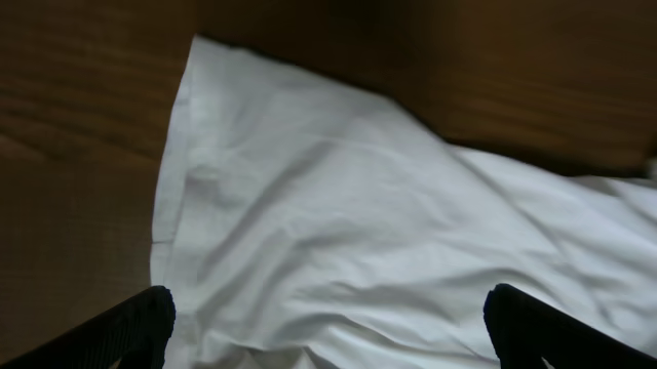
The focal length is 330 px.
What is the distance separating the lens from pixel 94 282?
0.682ft

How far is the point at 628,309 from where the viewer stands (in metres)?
0.279

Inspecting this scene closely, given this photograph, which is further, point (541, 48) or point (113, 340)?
point (541, 48)

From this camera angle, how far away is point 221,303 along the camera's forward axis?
0.222 meters

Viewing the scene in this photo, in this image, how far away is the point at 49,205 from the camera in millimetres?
199

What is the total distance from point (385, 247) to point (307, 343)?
88 millimetres

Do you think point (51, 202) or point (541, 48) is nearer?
point (51, 202)

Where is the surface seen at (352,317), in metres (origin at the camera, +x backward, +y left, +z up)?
(-0.239, -0.016, -0.095)

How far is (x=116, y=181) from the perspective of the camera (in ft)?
0.667

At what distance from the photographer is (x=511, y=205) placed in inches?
9.89

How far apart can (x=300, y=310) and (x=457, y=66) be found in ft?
0.663

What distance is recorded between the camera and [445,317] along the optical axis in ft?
0.827

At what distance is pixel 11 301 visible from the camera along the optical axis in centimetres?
20.1

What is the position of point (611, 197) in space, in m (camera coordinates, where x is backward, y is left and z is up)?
(-0.266, -0.226, -0.010)

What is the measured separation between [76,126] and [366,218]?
18.9 centimetres

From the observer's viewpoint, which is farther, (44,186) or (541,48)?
(541,48)

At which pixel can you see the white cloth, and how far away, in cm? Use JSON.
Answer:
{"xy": [359, 206], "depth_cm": 23.1}

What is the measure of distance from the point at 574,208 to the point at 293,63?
0.794ft
